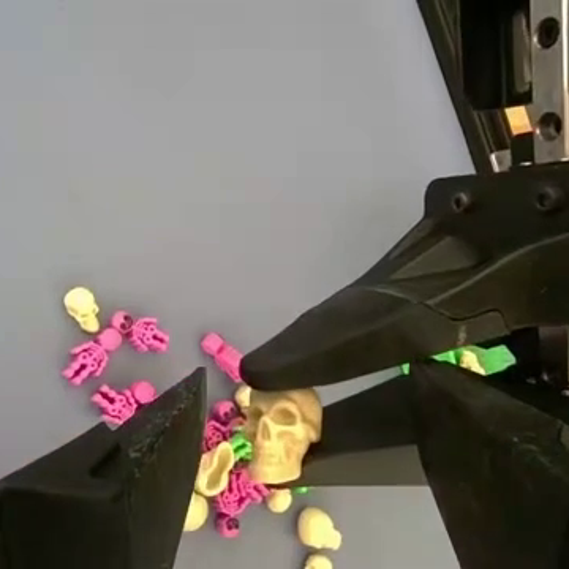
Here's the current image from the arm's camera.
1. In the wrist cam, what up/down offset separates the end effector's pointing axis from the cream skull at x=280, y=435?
6 mm down.
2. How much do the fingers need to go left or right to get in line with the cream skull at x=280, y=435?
4 mm to the left.
